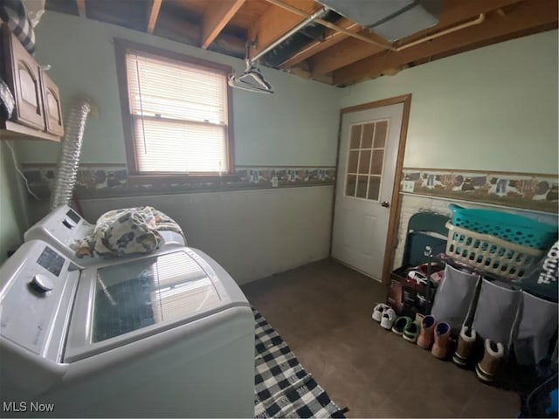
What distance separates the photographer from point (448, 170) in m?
2.16

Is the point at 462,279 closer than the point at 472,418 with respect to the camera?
No

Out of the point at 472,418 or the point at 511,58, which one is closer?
the point at 472,418

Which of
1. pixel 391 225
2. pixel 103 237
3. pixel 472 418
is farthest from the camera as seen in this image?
pixel 391 225

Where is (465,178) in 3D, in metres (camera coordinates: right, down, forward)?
(1.65, -0.28, 2.06)

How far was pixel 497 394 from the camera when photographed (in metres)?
1.47

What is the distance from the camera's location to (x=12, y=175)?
140cm

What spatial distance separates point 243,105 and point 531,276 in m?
2.57

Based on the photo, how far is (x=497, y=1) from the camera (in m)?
1.36

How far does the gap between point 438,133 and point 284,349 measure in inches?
92.7

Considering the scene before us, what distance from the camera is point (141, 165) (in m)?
1.94

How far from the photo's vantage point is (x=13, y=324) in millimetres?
557

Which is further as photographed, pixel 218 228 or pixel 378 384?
pixel 218 228

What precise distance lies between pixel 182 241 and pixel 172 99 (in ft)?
4.34

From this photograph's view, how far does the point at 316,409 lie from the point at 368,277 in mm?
1821

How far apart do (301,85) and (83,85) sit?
2.01 metres

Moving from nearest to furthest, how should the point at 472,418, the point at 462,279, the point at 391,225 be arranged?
1. the point at 472,418
2. the point at 462,279
3. the point at 391,225

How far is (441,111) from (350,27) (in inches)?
47.5

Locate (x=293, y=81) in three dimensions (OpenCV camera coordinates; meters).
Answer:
(0.16, -1.44, 2.61)

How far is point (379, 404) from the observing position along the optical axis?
1.40m

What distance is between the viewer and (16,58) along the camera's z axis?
0.77m

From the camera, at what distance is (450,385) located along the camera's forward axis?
1.53 metres

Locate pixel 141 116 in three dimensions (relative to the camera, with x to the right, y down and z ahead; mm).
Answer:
(-1116, -755, 1880)
